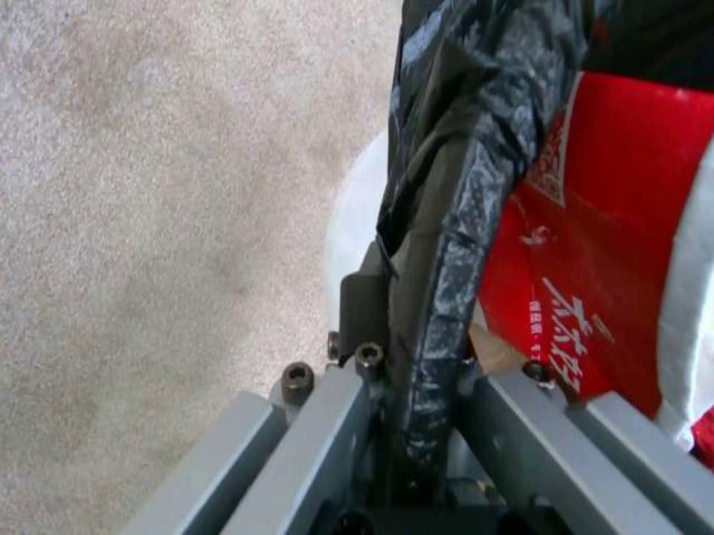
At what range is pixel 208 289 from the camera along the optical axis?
1.415ft

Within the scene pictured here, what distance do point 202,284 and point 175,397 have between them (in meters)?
0.099

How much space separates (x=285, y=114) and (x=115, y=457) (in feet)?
1.189

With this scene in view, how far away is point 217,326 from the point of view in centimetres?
43.6

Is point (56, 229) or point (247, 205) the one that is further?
point (247, 205)

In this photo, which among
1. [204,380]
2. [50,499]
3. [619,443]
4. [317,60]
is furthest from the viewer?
[317,60]

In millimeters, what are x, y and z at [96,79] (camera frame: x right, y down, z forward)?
(-265, -144, 367)

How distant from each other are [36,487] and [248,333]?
8.69 inches

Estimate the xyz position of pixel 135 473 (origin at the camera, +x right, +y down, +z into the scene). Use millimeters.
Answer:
(-231, 162, 379)

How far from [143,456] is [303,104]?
383 millimetres

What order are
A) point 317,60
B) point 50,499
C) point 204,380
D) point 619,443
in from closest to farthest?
point 619,443
point 50,499
point 204,380
point 317,60

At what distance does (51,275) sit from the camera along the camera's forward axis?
341 mm

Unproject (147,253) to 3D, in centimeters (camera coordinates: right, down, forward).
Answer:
(-22.7, -1.2, 39.3)

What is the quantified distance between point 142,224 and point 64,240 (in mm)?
68

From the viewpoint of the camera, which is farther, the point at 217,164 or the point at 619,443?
the point at 217,164

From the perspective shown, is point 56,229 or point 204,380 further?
point 204,380

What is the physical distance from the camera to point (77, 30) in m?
0.357

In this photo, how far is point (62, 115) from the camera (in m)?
0.349

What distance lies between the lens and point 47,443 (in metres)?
0.335

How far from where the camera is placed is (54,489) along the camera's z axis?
1.107 feet

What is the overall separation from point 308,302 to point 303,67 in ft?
0.822

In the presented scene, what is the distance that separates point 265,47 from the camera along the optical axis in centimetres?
48.1

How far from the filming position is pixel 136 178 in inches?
15.31
